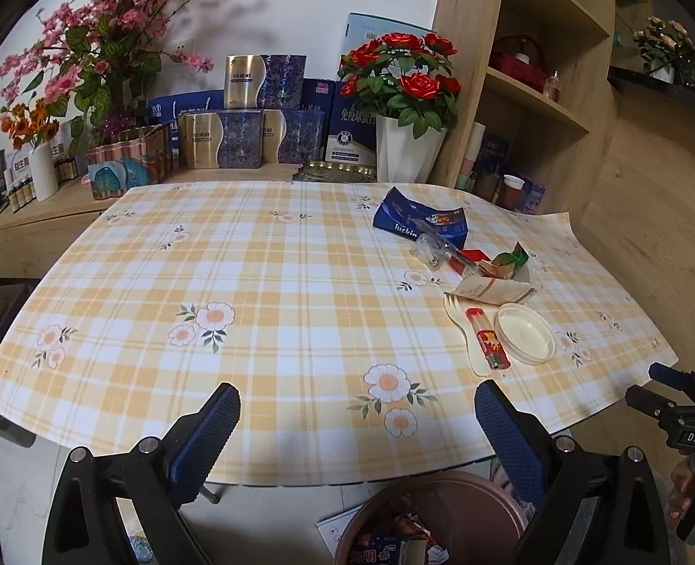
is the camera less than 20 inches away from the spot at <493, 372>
Yes.
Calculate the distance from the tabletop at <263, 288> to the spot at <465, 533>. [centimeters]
50.7 centimeters.
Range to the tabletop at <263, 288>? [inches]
12.0 inches.
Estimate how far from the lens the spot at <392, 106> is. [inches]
20.6 inches.
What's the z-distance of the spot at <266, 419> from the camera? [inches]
7.5 inches.
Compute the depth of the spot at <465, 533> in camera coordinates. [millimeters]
324 millimeters.
